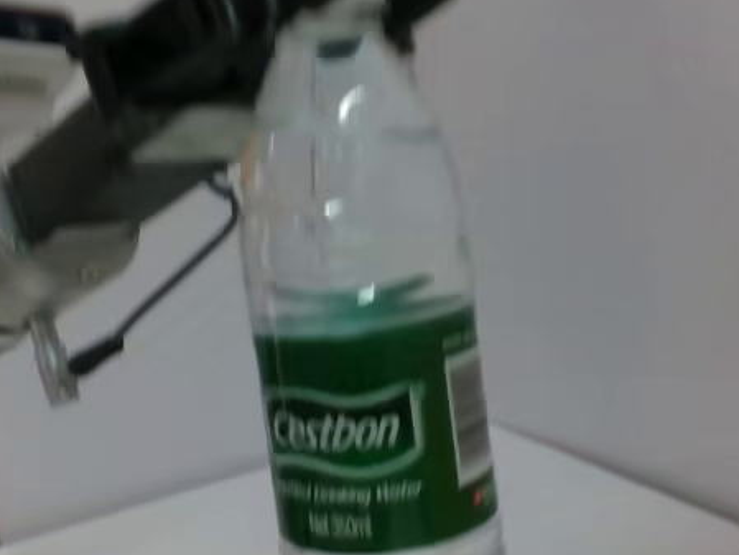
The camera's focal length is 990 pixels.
(1) depth of the spot at pixel (469,9)
Solution: That's 0.791 metres.
(2) What's the distance to the spot at pixel (545,447) from the camera position?
Solution: It's roughly 0.815 metres from the lens.
(3) Give me the depth of the spot at pixel (547,305).
Solution: 0.786 metres from the camera.
(4) Say the depth of the spot at pixel (622,343).
Solution: Around 0.716 metres.
(5) which one closer to camera, the spot at pixel (660,389) or the spot at pixel (137,356)?
Solution: The spot at pixel (660,389) is the nearer one.
(6) how about the spot at pixel (603,247), is it farther than 0.5 metres from the camera
Solution: yep
